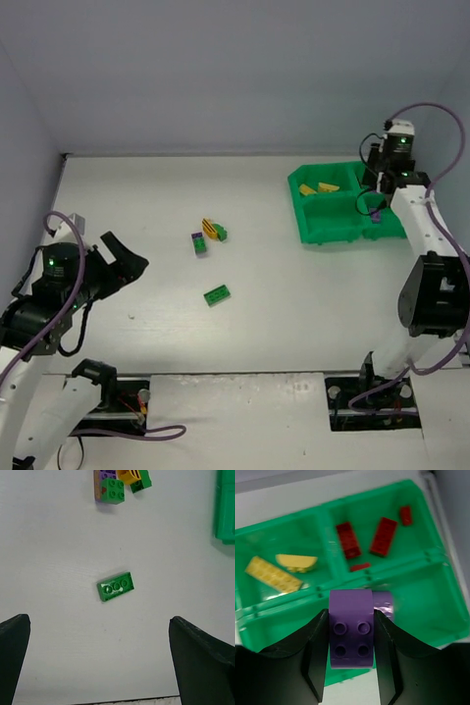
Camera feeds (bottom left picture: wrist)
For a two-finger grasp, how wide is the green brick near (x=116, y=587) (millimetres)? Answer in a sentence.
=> The physical width of the green brick near (x=116, y=587) comes out to 32 mm.
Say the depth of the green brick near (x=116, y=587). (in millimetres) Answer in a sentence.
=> By my estimate, the green brick near (x=116, y=587) is 425 mm from the camera.
